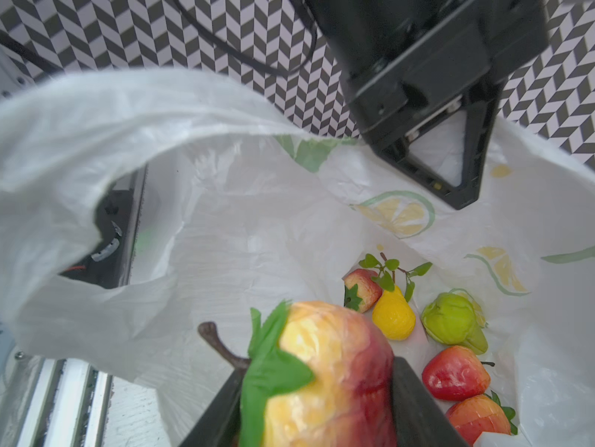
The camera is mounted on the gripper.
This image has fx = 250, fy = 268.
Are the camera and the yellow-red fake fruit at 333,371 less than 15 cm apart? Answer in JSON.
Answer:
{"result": true}
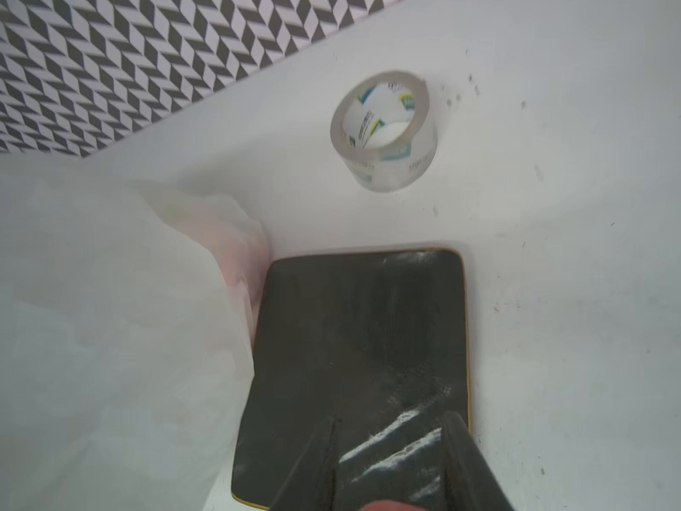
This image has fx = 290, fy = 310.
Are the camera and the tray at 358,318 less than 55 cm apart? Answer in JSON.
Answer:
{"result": true}
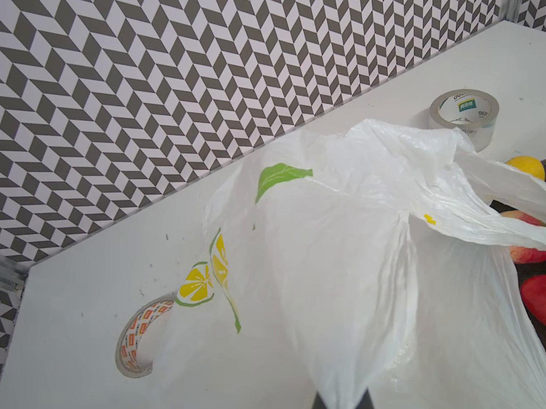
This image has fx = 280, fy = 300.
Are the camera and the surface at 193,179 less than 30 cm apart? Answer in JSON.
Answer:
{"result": false}
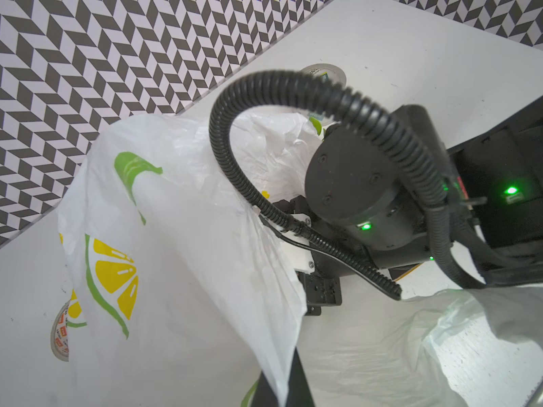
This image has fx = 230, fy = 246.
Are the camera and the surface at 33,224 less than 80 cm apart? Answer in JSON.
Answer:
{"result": true}
